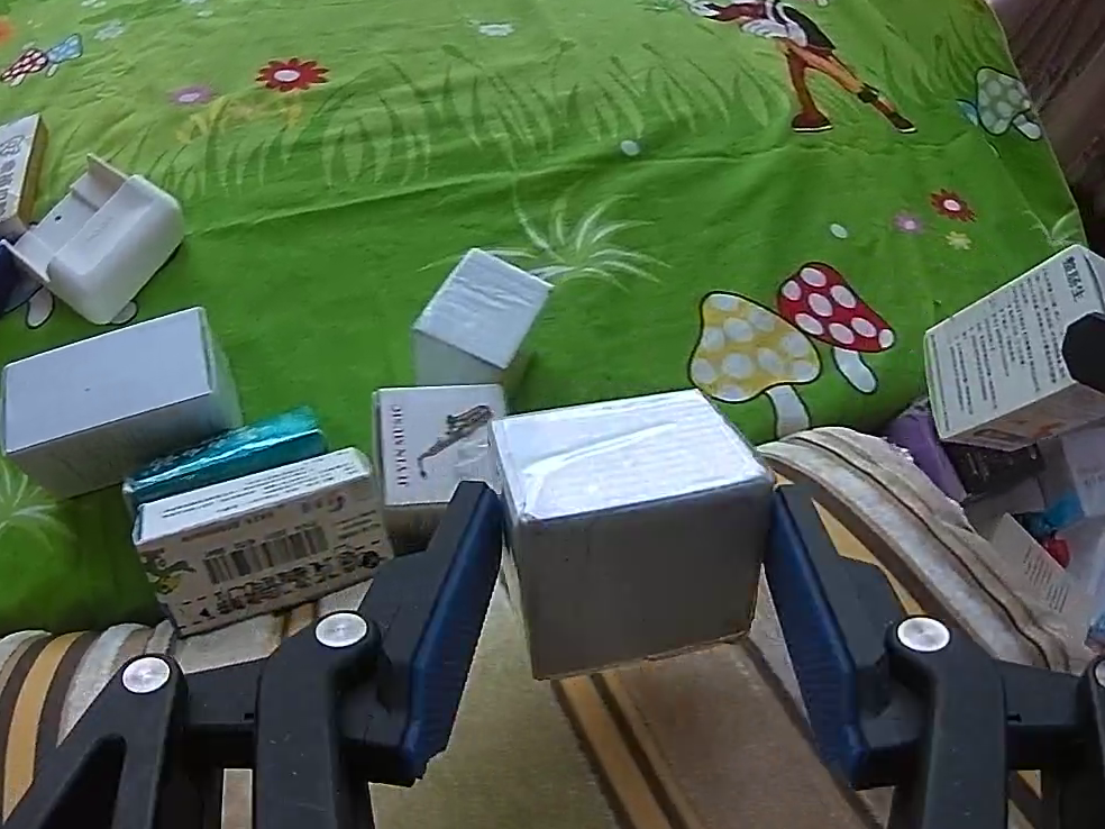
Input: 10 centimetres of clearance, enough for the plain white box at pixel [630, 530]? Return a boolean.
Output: true
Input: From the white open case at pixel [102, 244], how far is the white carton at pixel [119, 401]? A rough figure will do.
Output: 9 centimetres
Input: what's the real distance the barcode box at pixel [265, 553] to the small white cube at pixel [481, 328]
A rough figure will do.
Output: 10 centimetres
